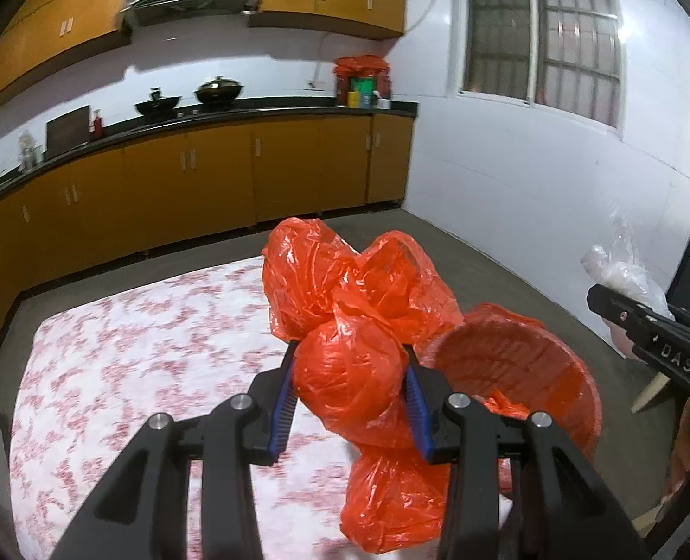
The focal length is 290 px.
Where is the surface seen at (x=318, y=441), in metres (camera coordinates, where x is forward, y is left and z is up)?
(0.239, 0.026, -0.154)

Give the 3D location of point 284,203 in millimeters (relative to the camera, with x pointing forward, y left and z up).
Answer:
(1720, 384, 483)

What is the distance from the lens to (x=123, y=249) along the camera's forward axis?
51.00 inches

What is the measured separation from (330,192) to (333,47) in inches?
50.14

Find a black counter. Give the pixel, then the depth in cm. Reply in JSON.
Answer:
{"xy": [245, 115], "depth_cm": 130.6}

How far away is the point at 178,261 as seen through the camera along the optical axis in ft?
4.66

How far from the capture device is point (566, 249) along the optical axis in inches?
44.38

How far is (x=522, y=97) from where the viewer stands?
3.955 ft

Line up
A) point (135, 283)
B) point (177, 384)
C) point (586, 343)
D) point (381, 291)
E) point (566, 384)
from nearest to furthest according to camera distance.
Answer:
1. point (381, 291)
2. point (177, 384)
3. point (566, 384)
4. point (586, 343)
5. point (135, 283)

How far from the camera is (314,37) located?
1.59 meters

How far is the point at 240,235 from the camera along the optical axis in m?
1.71

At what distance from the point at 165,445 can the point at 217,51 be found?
7.396 feet

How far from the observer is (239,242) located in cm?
163.2

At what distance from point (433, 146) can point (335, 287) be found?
77.93 inches

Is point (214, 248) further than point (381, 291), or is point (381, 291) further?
point (214, 248)

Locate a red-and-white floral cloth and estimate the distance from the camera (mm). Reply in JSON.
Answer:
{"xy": [144, 356], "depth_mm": 299}

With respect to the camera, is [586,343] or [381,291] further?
[586,343]

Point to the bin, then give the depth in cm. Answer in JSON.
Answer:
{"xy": [515, 347], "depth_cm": 40.0}

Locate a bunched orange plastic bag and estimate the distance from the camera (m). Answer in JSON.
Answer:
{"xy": [348, 380], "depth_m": 0.091}

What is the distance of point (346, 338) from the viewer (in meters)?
0.10

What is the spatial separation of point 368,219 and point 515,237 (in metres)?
1.00
